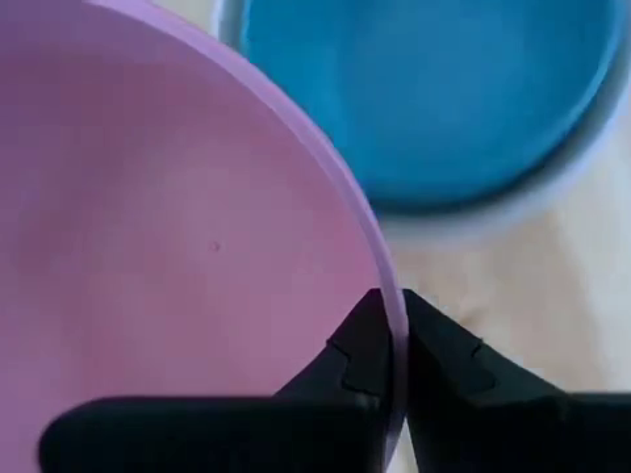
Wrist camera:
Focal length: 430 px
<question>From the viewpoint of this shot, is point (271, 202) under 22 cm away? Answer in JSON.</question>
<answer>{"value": true}</answer>
